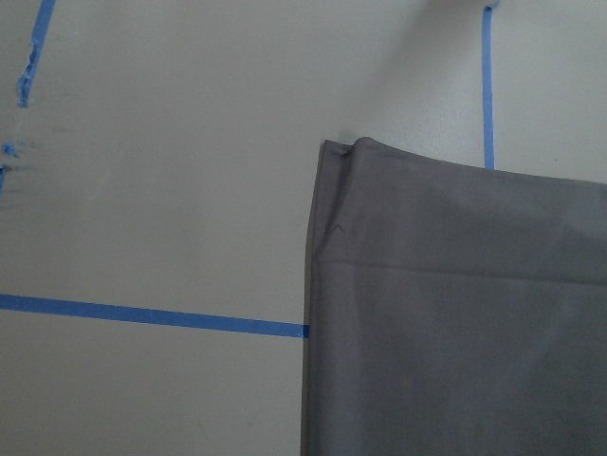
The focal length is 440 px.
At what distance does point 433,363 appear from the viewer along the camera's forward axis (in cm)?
35.3

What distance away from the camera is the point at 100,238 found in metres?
0.323

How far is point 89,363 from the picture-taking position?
11.87 inches

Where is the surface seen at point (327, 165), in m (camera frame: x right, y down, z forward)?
(0.020, -0.055, 0.375)

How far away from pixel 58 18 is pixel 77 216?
0.550ft

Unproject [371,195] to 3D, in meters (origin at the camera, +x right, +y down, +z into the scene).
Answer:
(0.057, -0.030, 0.376)

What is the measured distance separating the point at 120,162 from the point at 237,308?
14.3cm

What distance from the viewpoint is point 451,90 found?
42.3cm

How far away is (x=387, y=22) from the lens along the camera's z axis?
426mm

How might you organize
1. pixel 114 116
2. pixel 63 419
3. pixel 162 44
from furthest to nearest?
pixel 162 44
pixel 114 116
pixel 63 419

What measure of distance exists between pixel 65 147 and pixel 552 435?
0.449 m

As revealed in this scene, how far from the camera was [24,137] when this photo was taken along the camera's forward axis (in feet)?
1.075

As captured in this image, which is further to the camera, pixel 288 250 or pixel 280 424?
pixel 288 250

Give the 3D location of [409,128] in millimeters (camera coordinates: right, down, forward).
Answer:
(96, -93, 403)

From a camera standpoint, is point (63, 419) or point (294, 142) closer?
point (63, 419)

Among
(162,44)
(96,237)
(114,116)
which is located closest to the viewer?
(96,237)

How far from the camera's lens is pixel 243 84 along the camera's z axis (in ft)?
1.239

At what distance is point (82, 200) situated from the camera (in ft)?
1.070

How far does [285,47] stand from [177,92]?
10.5 cm

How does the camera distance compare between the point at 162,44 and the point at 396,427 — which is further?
the point at 162,44

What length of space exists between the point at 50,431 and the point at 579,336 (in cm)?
42.2

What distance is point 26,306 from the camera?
301mm

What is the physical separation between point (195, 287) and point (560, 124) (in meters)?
0.386
